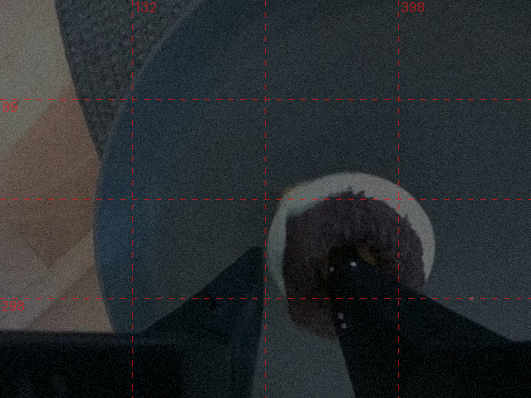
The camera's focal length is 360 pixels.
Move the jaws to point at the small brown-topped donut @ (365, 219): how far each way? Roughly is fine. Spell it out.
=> Right by two centimetres, up by two centimetres
